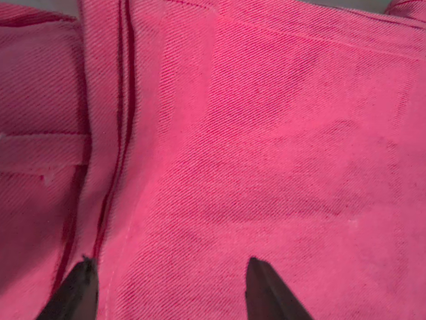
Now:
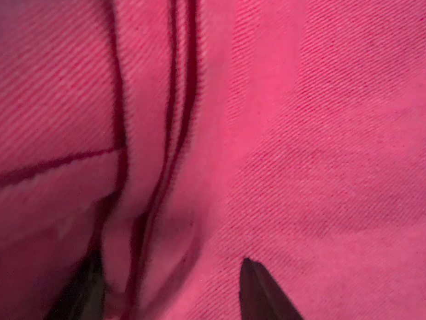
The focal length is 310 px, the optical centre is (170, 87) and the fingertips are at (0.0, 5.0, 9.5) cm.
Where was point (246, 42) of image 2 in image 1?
[169, 82]
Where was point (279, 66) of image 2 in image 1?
[194, 100]
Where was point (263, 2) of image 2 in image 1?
[179, 58]
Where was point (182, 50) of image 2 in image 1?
[126, 81]
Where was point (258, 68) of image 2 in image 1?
[179, 100]
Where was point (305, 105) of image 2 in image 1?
[213, 130]
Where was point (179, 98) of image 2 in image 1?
[125, 110]
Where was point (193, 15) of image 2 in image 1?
[132, 62]
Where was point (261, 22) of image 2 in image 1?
[179, 70]
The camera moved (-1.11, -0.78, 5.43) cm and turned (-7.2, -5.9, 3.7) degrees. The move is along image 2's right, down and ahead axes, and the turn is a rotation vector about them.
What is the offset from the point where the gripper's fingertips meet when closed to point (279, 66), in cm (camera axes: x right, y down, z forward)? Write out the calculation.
Match in image 1: (194, 100)
Lens distortion: small
Without the rotation = (194, 100) rotated by (7.2, 5.9, -3.7) degrees = (226, 58)
Disparity in x = 226 - 279 = -53 px
Pixels from centre = 226 - 170 = 56 px
Depth = (focal length * move right - pixels from centre * move ahead) / disparity = (310 * (-1.11) - 56 * 5.43) / (-53) = (-344.1 - 304.08) / (-53) = -648.18 / (-53) = 12.2 cm
Right of the camera = (x - centre x) * depth / focal length = (279 - 170) * 12.2 / 310 = 4.3 cm
Down from the camera = (y - centre y) * depth / focal length = (66 - 87) * 12.2 / 310 = -0.8 cm
From the fingertips = (right, down, depth) - fingertips = (4.3, -0.8, 12.2) - (0.0, 5.0, 9.5) = (4.3, -5.8, 2.7) cm
Between the fingers? no
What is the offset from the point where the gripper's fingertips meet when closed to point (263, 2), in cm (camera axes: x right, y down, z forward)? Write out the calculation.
Match in image 1: (179, 58)
Lens distortion: small
Without the rotation = (179, 58) rotated by (7.2, 5.9, -3.7) degrees = (208, 16)
Disparity in x = 208 - 263 = -55 px
Pixels from centre = 208 - 170 = 38 px
Depth = (focal length * move right - pixels from centre * move ahead) / disparity = (310 * (-1.11) - 38 * 5.43) / (-55) = (-344.1 - 206.34) / (-55) = -550.44 / (-55) = 10.0 cm
Right of the camera = (x - centre x) * depth / focal length = (263 - 170) * 10.0 / 310 = 3.0 cm
Down from the camera = (y - centre y) * depth / focal length = (2 - 87) * 10.0 / 310 = -2.7 cm
From the fingertips = (right, down, depth) - fingertips = (3.0, -2.7, 10.0) - (0.0, 5.0, 9.5) = (3.0, -7.7, 0.5) cm
Between the fingers? no
